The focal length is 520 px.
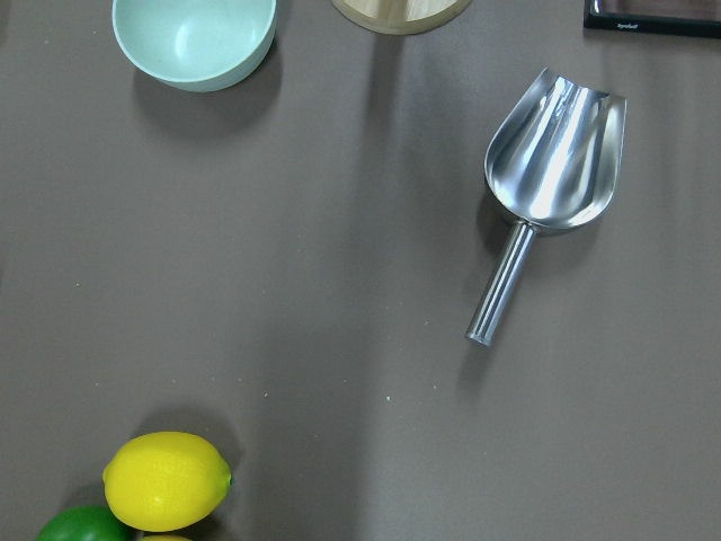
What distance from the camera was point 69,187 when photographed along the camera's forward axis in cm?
46.1

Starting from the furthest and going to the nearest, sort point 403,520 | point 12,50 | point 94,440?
1. point 12,50
2. point 94,440
3. point 403,520

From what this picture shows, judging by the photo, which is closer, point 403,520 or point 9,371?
point 403,520

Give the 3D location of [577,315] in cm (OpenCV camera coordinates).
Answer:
(17.0, 3.6, 41.1)

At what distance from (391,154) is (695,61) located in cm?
26.7

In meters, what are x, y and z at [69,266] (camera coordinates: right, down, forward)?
(-0.253, -0.002, 0.449)

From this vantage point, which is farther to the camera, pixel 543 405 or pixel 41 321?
pixel 41 321

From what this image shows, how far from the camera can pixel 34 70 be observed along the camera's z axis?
0.483m

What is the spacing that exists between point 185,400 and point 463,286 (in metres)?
0.244

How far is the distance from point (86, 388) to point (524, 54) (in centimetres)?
46.5

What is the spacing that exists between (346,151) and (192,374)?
0.743 feet

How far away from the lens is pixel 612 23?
0.436 meters

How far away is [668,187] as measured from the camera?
42.0 cm

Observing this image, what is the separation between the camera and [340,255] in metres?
0.433

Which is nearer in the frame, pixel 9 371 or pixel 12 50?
pixel 9 371

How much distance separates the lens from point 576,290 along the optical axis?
0.414 metres

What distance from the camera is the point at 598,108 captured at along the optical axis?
1.382ft

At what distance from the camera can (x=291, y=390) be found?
418mm

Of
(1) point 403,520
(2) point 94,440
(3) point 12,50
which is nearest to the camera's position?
(1) point 403,520

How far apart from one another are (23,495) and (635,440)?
486mm

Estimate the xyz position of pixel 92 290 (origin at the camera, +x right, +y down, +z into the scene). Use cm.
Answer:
(-22.9, 1.8, 44.4)

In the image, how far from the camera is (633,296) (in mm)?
409

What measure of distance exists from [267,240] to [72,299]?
0.573ft
